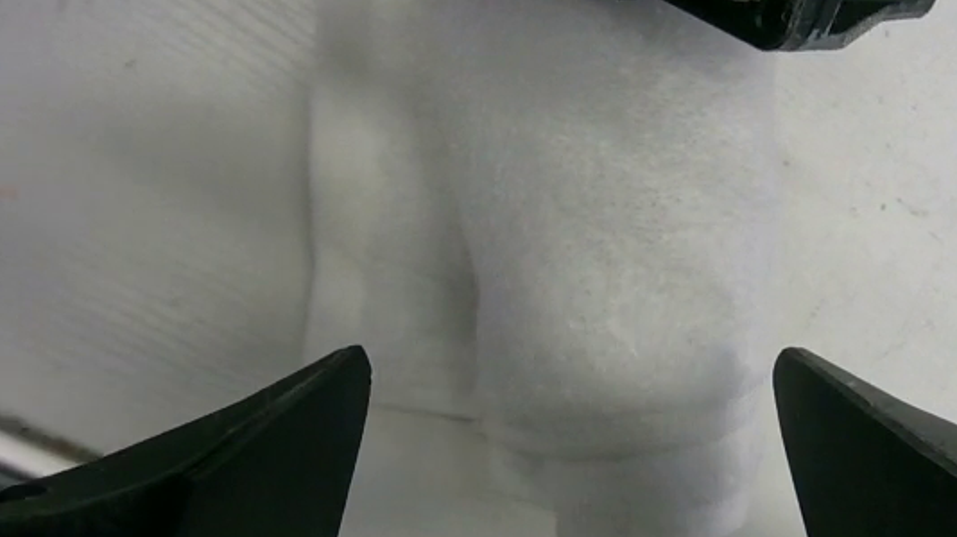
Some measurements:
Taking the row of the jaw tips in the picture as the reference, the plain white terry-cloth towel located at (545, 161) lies above it.
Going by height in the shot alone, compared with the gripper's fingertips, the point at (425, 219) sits higher.
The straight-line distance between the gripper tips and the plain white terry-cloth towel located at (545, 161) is 4.6 centimetres.
